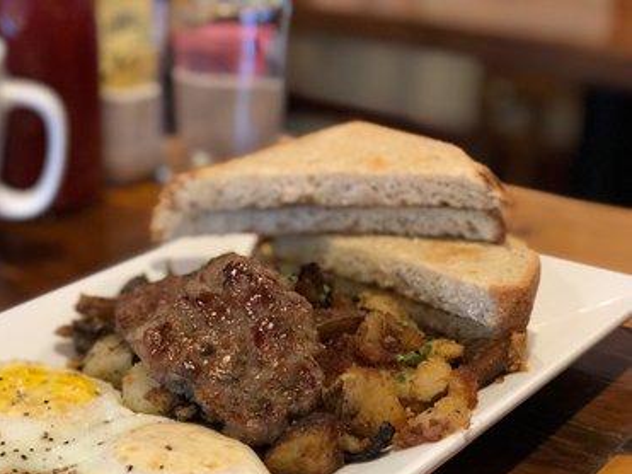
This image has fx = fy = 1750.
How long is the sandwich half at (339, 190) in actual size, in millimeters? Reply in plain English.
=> Based on the photo, the length of the sandwich half at (339, 190) is estimated at 135 millimeters.
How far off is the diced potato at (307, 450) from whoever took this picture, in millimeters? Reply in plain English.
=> By my estimate, the diced potato at (307, 450) is 542 millimeters from the camera.
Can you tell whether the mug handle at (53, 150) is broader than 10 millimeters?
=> yep
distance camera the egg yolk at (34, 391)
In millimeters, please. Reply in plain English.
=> From the lens, the egg yolk at (34, 391) is about 573 millimeters away.
